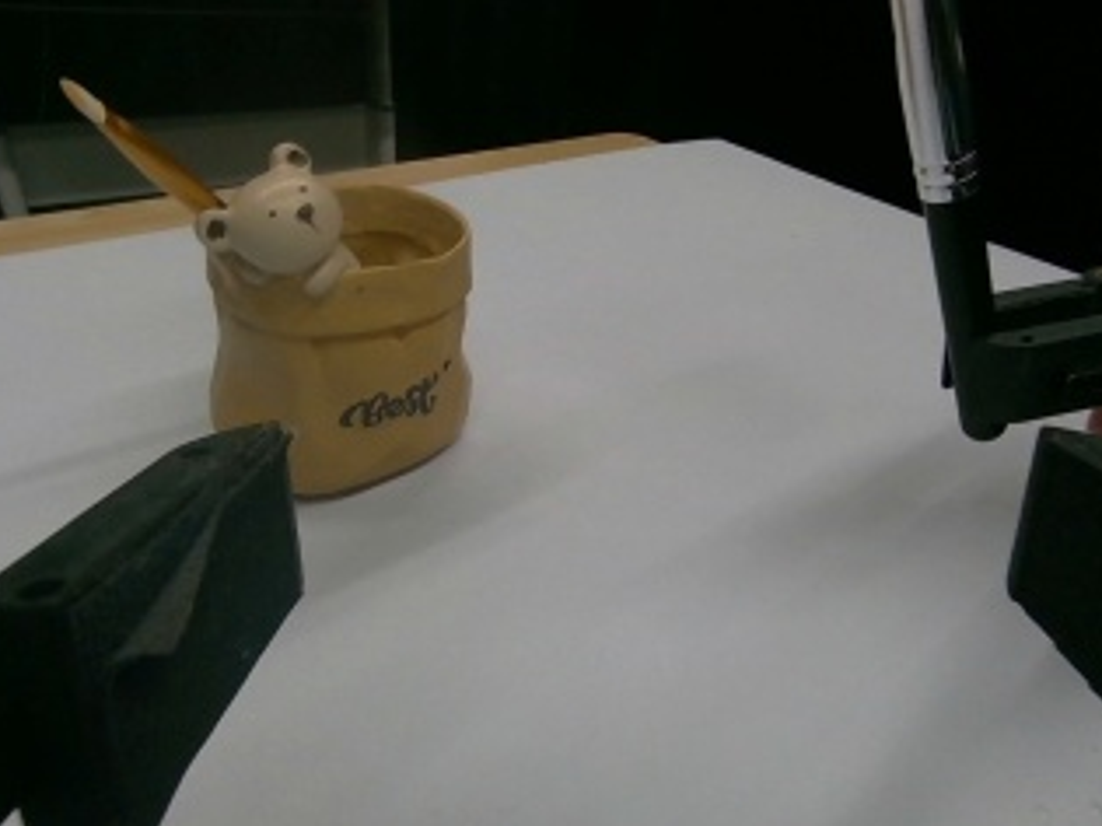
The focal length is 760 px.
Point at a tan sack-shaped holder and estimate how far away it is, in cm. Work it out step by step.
Location: (341, 362)
Endpoints: (222, 341), (460, 341)
Span in the image = 460 - 222 = 238 px
Physical span: about 6.9 cm
Depth = focal length * physical span / span in the image = 760 * 6.9 / 238 = 22.0 cm
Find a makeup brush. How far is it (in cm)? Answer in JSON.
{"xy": [134, 145], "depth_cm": 16.5}
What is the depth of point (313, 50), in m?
1.62
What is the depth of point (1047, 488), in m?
0.09
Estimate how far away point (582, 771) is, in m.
0.18
